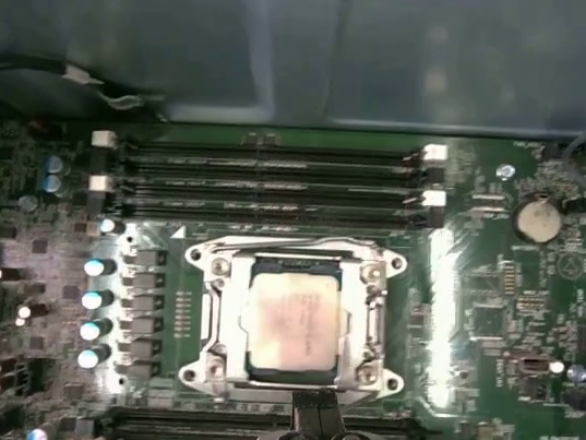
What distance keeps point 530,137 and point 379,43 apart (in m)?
0.117

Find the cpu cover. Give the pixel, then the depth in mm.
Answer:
[218,307], 195 mm

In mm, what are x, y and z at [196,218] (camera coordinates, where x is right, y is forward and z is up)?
(-45, 204, 0)

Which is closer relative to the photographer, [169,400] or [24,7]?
[24,7]

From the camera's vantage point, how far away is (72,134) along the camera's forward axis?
0.685 ft

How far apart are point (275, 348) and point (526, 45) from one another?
14.7 centimetres

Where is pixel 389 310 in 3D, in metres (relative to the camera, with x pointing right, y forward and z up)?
(0.045, 0.202, -0.043)

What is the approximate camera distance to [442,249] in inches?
8.09

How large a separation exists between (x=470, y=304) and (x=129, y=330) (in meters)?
0.161

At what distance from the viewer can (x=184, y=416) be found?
0.630 feet

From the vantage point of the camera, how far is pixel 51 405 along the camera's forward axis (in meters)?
0.194

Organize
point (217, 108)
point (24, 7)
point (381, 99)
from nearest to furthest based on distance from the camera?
point (24, 7)
point (381, 99)
point (217, 108)

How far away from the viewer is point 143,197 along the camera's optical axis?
20.3cm

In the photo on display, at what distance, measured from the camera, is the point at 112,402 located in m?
0.195

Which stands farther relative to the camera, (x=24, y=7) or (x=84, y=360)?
(x=84, y=360)

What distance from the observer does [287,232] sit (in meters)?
0.204

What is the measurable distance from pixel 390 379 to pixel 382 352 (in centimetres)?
1.5

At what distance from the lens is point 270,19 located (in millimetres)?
125
